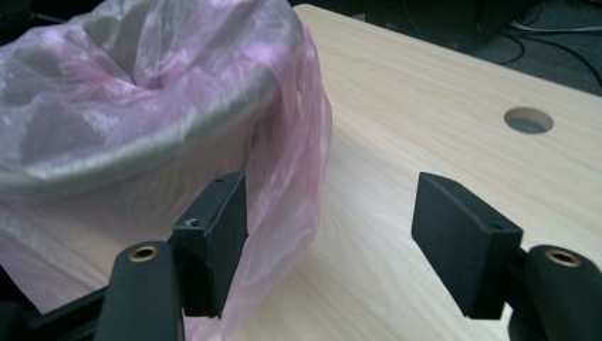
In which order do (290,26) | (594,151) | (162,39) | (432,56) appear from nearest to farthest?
(290,26)
(162,39)
(594,151)
(432,56)

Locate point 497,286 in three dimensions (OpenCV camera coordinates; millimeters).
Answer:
(45, 27, 70)

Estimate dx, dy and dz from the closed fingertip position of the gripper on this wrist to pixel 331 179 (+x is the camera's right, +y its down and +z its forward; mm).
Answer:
(27, 4, 244)

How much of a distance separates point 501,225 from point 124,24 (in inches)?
11.85

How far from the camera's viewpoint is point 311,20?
0.650 metres

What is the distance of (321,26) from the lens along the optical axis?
62.1 centimetres

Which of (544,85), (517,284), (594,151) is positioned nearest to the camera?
(517,284)

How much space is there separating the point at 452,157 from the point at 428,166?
0.031m

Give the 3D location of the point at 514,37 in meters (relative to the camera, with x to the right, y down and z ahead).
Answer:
(1.151, -0.714, 1.646)

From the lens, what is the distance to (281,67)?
159 millimetres

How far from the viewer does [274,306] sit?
10.79 inches

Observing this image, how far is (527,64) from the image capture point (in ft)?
4.881

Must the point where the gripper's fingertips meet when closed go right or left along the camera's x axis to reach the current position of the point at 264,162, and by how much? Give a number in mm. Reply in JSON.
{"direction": "left", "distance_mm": 30}

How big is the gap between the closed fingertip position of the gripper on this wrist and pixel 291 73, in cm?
8.0

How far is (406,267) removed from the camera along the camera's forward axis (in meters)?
0.275

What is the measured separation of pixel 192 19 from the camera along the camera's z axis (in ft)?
0.796

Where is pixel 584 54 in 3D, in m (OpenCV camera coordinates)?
(1.347, -0.550, 1.459)

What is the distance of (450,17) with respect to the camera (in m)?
1.499

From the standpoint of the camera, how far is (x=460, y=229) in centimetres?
7.7

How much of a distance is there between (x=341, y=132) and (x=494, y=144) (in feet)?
0.582

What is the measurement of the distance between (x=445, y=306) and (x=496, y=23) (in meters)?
1.777

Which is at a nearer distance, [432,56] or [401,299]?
[401,299]

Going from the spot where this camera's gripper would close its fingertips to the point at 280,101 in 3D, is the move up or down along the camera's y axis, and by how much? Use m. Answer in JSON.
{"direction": "up", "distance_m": 0.043}

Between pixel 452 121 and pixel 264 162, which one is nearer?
pixel 264 162

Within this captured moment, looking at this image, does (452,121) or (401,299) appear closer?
(401,299)

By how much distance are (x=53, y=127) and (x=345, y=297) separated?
0.241m

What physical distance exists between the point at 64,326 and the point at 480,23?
71.24 inches
